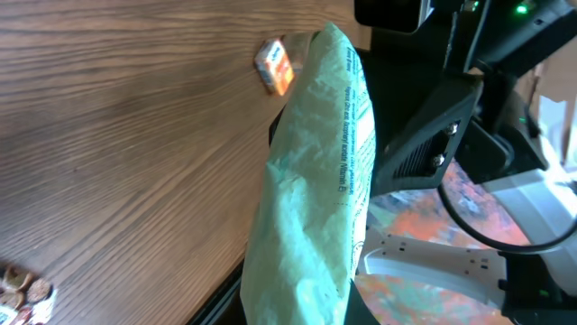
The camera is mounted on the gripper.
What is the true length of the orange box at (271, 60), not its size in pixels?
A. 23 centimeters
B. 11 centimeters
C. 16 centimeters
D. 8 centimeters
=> D
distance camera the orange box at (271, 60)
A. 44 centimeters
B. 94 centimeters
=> A
